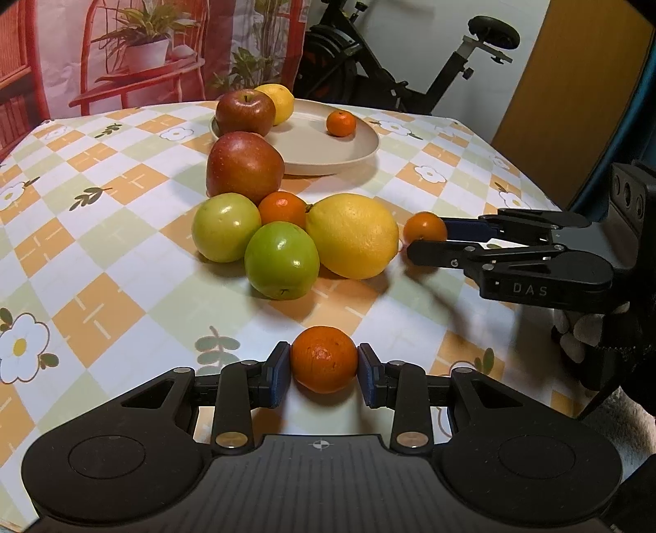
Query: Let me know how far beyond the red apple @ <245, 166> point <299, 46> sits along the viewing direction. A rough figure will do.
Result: about 33 inches
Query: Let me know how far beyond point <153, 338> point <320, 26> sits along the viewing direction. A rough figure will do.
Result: about 34 inches
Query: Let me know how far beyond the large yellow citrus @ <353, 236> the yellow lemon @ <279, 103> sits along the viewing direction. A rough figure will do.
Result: about 5 inches
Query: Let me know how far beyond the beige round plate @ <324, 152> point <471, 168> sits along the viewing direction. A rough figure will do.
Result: about 3 inches
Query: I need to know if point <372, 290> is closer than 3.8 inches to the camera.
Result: nope
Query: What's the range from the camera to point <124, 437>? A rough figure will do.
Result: about 2 inches
